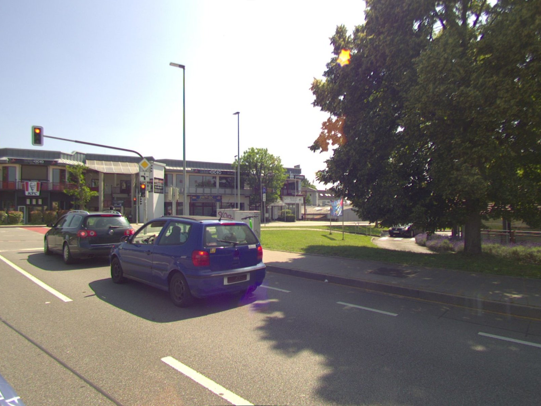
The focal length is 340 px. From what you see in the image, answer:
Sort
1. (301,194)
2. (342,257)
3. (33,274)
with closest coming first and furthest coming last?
(33,274) < (342,257) < (301,194)

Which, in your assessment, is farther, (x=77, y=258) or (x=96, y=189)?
(x=96, y=189)

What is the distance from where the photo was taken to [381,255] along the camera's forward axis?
9875mm

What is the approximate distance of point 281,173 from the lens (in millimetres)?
49772

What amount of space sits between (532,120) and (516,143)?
0.64 meters

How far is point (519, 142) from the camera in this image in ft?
29.2

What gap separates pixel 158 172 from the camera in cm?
4443

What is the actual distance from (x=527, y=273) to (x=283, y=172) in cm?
4258

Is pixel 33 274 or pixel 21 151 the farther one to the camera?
pixel 21 151

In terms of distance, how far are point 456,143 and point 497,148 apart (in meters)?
0.80

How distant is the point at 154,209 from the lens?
142ft

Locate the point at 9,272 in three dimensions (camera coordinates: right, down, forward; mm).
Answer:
(-6301, 1633, 7825)

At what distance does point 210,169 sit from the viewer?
51.2m

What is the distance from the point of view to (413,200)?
1068 centimetres

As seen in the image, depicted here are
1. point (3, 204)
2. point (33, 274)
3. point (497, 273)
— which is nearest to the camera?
point (497, 273)

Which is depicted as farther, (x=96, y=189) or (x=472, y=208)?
(x=96, y=189)

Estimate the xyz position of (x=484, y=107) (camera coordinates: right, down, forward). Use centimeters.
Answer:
(451, -197, 737)

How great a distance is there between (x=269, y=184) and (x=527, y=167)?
41548 mm

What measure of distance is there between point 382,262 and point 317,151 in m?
4.32

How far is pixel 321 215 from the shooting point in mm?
63088

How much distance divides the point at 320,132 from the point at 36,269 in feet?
29.9

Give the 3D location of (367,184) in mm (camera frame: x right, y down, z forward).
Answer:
(3514, -642, 12471)

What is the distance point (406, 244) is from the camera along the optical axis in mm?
22501
